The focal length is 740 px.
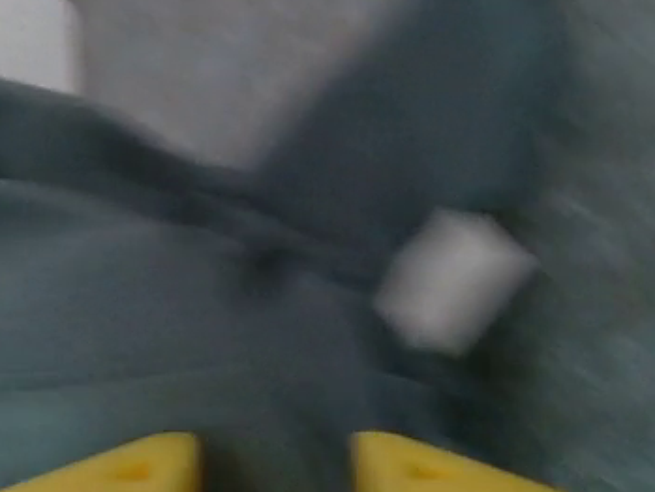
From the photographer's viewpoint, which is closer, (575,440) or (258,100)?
(575,440)

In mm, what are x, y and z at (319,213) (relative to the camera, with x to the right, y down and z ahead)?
(-4, -15, 325)

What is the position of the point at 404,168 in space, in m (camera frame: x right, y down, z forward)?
(0.031, -0.032, 0.301)

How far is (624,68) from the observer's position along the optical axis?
259 millimetres

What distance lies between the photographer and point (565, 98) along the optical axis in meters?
0.277

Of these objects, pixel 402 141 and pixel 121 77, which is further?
pixel 121 77

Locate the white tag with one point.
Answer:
(453, 278)

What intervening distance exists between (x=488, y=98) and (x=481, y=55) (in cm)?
1.9

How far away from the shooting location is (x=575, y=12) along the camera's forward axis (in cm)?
27.0

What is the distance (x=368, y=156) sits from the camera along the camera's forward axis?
31.4 cm

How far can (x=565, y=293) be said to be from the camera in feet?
0.933

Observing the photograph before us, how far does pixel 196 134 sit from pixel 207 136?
0.049 feet

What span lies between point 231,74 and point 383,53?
14.7 cm

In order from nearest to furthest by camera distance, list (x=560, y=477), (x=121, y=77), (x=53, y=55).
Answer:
(x=560, y=477)
(x=121, y=77)
(x=53, y=55)

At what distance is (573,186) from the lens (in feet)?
0.911

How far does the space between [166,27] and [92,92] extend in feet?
0.466

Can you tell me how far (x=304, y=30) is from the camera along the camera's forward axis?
15.41 inches

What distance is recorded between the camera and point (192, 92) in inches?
19.29
